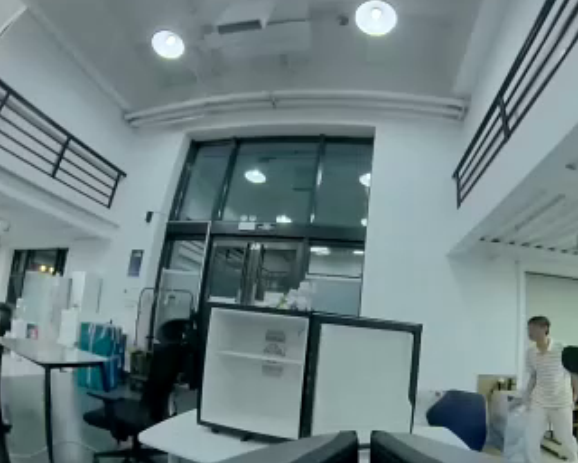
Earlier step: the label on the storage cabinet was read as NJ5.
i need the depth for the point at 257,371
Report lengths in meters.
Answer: 1.11 m.
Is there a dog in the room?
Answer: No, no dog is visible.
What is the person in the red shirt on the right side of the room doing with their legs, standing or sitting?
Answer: The person on the right is standing, but their shirt is light-coloured, not red.
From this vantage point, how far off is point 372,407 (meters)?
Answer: 0.77 m.
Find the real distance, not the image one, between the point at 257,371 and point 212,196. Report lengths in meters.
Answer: 4.61 m.
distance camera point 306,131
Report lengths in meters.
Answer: 5.09 m.
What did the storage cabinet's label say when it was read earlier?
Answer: It said NJ5.
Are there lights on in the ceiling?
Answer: Yes, round lights are glowing on the ceiling.
